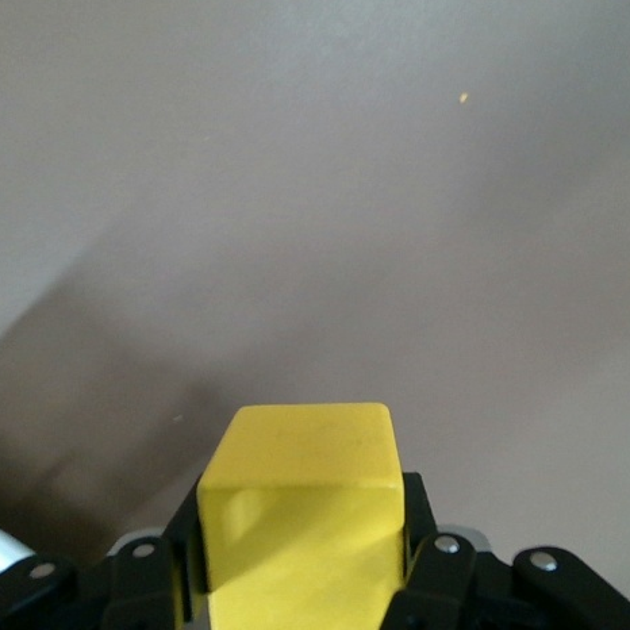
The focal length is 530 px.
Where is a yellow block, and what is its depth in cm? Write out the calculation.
Pixel: (300, 494)
Endpoints: (200, 516), (403, 516)
Span in pixels = 403 − 200 = 203 px
Real span ≈ 5.0 cm
Depth = focal length × real span ÷ span in pixels = 530 × 5.0 ÷ 203 = 13.1 cm
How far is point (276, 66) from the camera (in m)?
0.336
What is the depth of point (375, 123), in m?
0.350
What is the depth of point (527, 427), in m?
0.425
